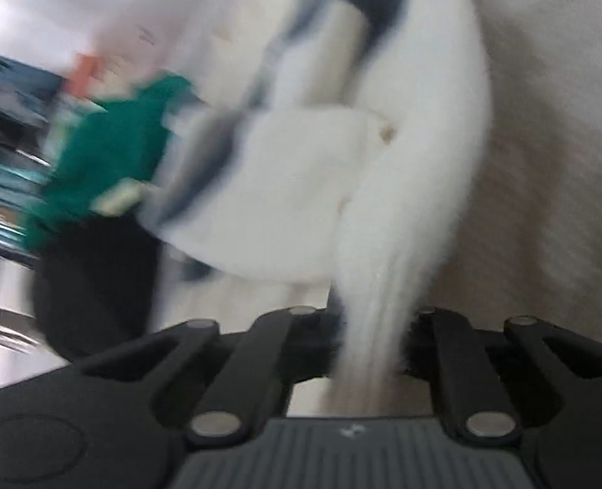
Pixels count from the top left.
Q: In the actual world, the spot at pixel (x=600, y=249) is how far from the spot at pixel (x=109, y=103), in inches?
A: 32.9 in
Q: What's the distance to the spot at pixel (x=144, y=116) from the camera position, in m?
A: 0.743 m
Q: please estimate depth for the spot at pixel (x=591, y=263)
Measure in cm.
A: 17.9 cm
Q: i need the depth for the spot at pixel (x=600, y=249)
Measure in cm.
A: 17.6 cm
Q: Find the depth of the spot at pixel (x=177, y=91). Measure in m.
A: 0.788 m
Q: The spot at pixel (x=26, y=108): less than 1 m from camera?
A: Nope
